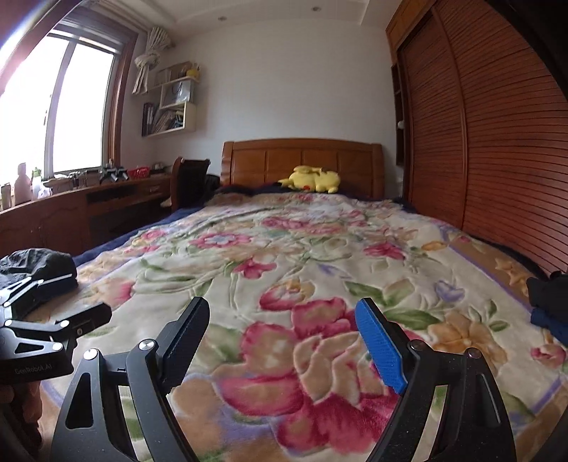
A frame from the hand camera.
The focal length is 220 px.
the yellow plush toy located at <306, 178> maximum length - 37.6 centimetres
farther from viewpoint the floral blanket located at <283, 381> vs the yellow plush toy located at <306, 178> - the yellow plush toy
